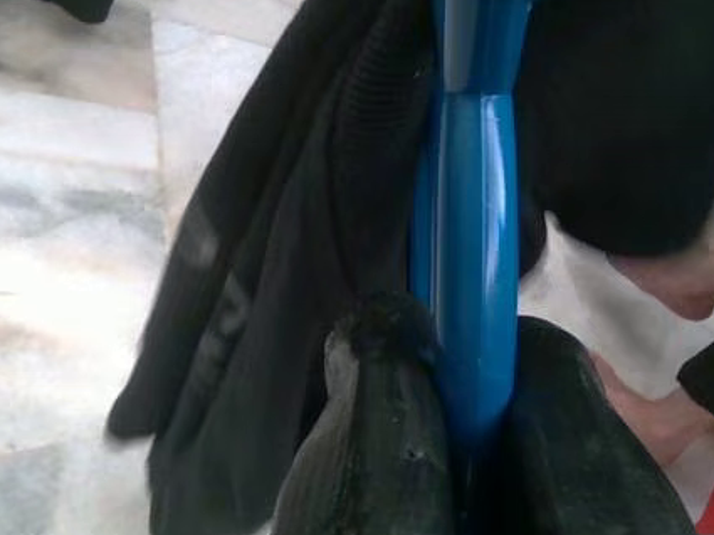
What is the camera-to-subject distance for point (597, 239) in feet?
0.454

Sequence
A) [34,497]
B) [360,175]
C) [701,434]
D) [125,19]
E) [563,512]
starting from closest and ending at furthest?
[563,512], [360,175], [34,497], [701,434], [125,19]

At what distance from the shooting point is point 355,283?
0.433 ft

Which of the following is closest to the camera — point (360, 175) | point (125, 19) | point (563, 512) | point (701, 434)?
point (563, 512)

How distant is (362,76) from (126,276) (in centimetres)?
87.6

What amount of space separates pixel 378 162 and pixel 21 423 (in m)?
0.810

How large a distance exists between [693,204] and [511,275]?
7.6 centimetres

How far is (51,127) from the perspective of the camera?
1016 millimetres

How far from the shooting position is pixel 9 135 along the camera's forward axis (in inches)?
38.93

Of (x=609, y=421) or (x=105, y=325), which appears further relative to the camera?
(x=105, y=325)

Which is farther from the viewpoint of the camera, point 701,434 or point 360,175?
point 701,434

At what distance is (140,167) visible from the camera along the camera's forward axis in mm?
1020

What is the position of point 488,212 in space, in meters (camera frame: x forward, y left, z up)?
(0.071, -0.014, 0.006)

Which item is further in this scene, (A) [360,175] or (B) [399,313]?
(A) [360,175]

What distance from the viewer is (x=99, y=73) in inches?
43.12

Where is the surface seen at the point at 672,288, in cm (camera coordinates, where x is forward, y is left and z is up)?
(96.4, -45.9, -3.1)

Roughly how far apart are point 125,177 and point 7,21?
356 millimetres

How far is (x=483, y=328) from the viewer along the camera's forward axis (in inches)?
2.75

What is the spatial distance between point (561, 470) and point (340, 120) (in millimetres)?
71

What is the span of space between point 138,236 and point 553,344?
94.3cm

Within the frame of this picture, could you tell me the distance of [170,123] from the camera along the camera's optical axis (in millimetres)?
1077

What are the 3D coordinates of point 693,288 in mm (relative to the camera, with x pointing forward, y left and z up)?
(939, -476, -30)

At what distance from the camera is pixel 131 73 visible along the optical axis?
1.112 meters
